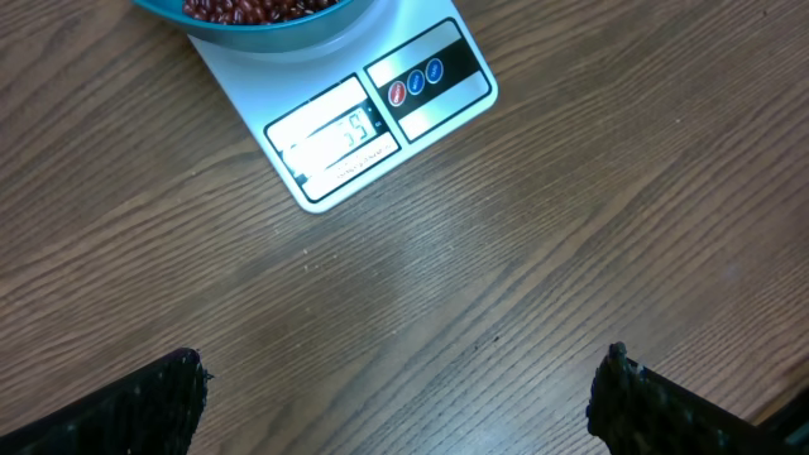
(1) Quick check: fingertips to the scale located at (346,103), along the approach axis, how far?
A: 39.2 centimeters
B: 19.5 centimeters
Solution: B
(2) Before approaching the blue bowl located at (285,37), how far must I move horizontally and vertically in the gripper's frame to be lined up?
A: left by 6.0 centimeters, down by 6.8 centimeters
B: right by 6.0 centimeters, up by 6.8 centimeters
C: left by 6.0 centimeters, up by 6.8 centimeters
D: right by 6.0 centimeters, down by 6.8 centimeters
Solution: C
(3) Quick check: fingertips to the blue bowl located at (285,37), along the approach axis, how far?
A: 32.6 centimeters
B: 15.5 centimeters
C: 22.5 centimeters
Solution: B
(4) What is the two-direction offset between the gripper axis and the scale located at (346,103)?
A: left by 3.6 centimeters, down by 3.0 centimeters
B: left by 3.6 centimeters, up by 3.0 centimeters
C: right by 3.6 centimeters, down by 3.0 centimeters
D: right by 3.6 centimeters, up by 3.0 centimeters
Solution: B
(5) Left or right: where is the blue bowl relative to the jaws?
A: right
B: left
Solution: B
